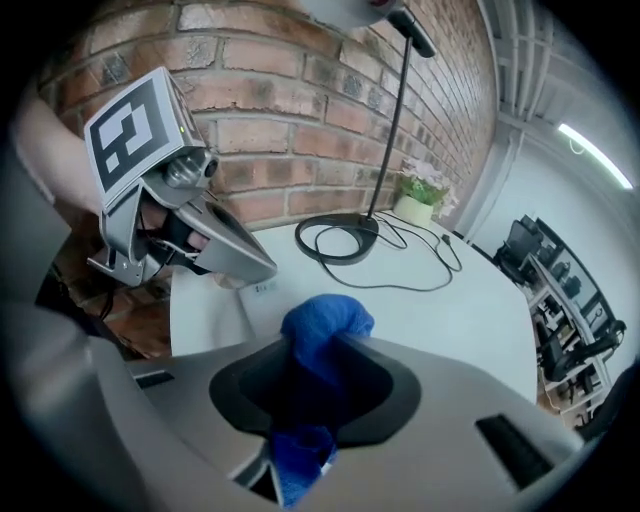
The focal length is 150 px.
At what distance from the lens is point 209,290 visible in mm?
163

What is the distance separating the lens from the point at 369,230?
11.98 inches

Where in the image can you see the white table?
[481,299]

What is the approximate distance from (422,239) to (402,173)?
0.714 feet

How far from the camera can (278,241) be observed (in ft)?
0.857

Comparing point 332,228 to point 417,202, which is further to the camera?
point 417,202

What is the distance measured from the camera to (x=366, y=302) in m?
0.190

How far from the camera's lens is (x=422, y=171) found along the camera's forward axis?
0.357m

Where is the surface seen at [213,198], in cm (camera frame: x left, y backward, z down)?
(11.1, -13.5, -5.9)

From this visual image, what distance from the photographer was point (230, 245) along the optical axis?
105mm

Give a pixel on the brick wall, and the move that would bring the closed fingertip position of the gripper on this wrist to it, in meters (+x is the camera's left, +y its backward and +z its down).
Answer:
[299,120], offset (0.024, -0.089, -0.271)

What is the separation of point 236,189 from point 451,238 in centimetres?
64.6

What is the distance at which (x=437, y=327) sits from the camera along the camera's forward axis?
0.169m

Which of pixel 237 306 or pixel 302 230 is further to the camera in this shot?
pixel 302 230

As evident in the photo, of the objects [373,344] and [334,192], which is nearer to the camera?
[373,344]

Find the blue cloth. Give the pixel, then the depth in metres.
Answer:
(325,325), 0.098 metres

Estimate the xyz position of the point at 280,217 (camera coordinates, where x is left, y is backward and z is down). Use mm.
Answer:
(78, -296, -75)

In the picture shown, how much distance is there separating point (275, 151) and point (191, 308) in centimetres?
25.3

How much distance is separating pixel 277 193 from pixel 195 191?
0.559 feet

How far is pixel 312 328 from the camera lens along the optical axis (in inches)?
3.82
